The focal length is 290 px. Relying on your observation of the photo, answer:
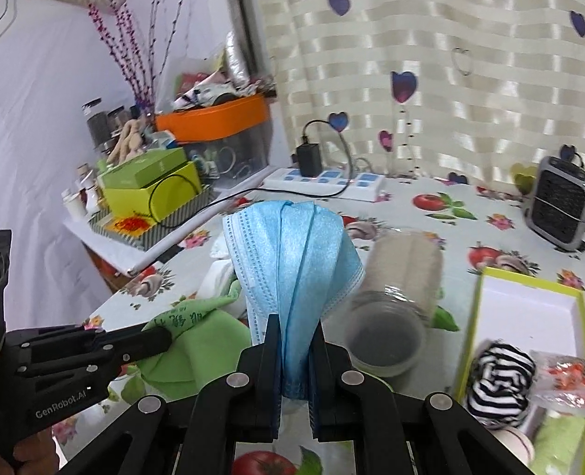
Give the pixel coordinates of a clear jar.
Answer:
(390,311)

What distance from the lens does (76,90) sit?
2.423ft

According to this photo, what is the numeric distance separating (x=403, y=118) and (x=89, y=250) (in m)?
1.163

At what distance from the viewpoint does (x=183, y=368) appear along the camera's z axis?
0.547ft

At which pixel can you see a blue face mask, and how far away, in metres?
[292,260], 0.110 metres

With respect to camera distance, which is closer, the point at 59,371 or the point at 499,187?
the point at 59,371

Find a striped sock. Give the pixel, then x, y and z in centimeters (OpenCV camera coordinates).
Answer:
[499, 381], at (17.5, 11.8, 17.0)

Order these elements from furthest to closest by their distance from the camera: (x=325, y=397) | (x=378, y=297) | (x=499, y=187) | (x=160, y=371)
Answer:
(x=499, y=187), (x=378, y=297), (x=160, y=371), (x=325, y=397)

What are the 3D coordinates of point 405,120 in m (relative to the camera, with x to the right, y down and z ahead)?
(0.225, -0.237, 0.506)

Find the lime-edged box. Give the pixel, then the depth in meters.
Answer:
[529, 297], 0.251 meters

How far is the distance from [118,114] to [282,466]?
4.038ft

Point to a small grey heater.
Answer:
(561, 204)

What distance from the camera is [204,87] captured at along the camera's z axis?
0.582 metres

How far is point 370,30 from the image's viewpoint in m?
0.438

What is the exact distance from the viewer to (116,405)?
235mm

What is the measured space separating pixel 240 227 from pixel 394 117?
51.2 centimetres

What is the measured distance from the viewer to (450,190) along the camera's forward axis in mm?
514

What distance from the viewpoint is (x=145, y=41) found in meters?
0.687

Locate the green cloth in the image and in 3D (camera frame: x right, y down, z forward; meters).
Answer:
[194,344], at (-0.062, 0.067, 0.164)

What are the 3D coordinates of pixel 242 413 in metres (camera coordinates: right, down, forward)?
(-0.013, 0.047, 0.066)

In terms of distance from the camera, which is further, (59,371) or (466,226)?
(466,226)

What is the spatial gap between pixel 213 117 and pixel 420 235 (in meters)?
0.492

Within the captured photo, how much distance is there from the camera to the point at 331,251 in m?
0.110
